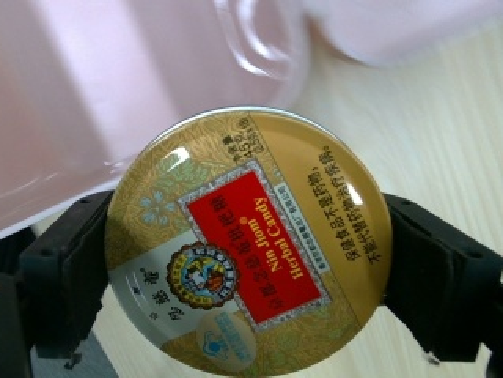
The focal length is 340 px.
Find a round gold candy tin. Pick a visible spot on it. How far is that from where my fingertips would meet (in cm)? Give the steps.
Where the fingertips would meet: at (235, 208), depth ≈ 11.2 cm
Round gold candy tin: at (249, 237), depth ≈ 7.0 cm
Ahead = object depth - fingertip depth = 7.0 - 11.2 = -4.2 cm
Right of the fingertips ≈ 0.0 cm
Down from the fingertips ≈ 0.3 cm
Straight-line distance = √(ahead² + right² + down²) = √((-4.2)² + 0.0² + 0.3²) = 4.2 cm
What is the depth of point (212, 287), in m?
0.073
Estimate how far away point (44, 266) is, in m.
0.062
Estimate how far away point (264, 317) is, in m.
0.074
